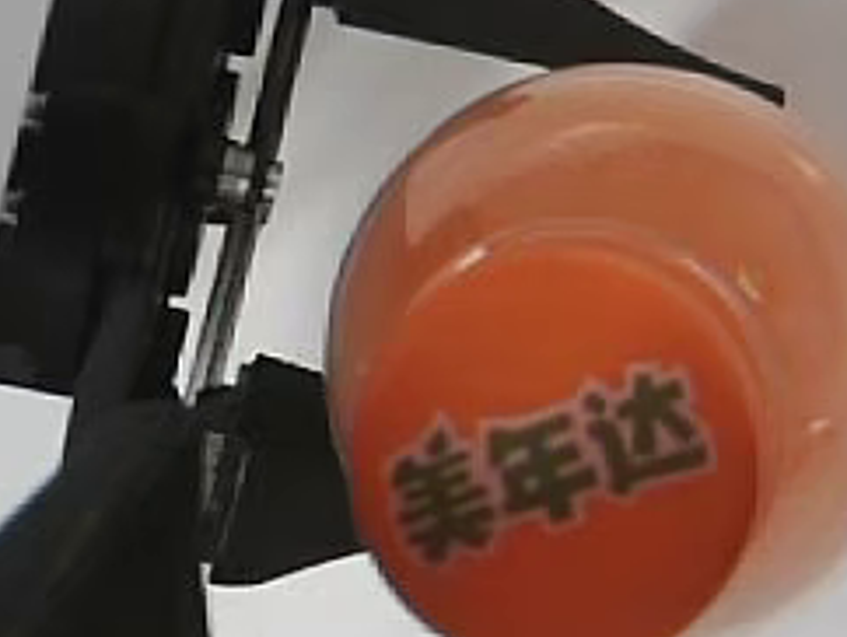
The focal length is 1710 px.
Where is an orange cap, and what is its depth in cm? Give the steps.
Location: (554, 439)
Edges: (352, 472), (756, 434)
Apparent span = sqrt((756 - 352)**2 + (472 - 434)**2) = 406 px
Physical span ~ 2.9 cm
Depth = focal length * physical span / apparent span = 1710 * 2.9 / 406 = 12.2 cm
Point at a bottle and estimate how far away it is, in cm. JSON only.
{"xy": [624, 309], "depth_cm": 11.8}
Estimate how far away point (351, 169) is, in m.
0.37
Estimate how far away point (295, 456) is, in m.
0.25
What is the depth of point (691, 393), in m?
0.12
